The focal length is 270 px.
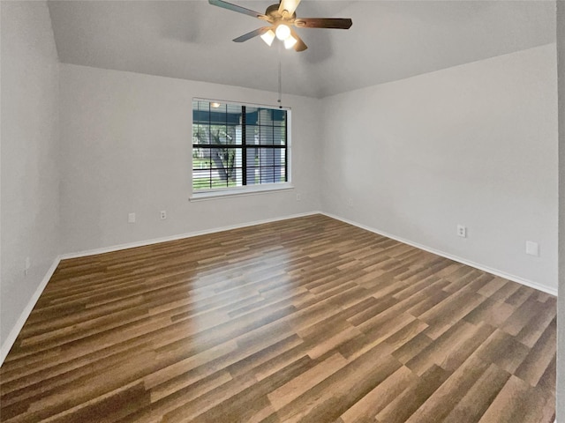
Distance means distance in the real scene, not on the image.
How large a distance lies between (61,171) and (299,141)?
362 cm

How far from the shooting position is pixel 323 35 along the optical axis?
3453 millimetres

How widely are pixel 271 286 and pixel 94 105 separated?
10.0 feet

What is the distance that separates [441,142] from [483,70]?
2.68ft

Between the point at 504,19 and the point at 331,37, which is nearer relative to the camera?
the point at 504,19

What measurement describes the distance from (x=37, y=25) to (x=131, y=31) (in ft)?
2.87

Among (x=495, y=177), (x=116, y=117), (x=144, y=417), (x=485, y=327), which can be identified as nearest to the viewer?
(x=144, y=417)

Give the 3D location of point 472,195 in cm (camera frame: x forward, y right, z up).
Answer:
(311, 219, 19)

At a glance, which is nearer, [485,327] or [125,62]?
[485,327]

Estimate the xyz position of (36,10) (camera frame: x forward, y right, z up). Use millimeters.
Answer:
(2238, -2042, 1676)

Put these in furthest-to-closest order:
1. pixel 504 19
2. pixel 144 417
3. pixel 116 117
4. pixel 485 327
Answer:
pixel 116 117
pixel 504 19
pixel 485 327
pixel 144 417

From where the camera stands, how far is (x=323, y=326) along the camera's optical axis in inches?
80.0

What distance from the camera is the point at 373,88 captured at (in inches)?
164

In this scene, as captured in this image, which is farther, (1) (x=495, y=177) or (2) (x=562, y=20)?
(1) (x=495, y=177)

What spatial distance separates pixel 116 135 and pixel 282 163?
277cm

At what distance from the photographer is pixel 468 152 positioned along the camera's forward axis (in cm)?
311

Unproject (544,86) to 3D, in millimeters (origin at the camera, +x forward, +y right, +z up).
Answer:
(2469, 2398, 1144)

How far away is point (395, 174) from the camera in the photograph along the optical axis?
4.00 metres

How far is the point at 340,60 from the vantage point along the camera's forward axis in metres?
3.84

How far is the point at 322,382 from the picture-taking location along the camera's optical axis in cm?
154

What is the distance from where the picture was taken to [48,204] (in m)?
2.75

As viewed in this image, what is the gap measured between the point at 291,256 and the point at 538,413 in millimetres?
2356

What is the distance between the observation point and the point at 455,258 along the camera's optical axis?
3285 mm
